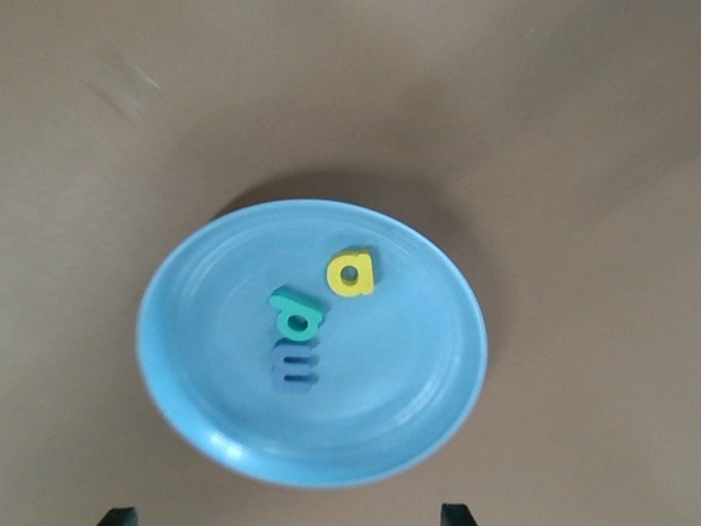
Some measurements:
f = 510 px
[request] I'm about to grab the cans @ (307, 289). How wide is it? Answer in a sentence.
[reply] I'd need a view that shows the cans, and this one doesn't.
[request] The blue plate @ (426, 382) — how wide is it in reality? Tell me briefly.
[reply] Best guess: 7.7 in.
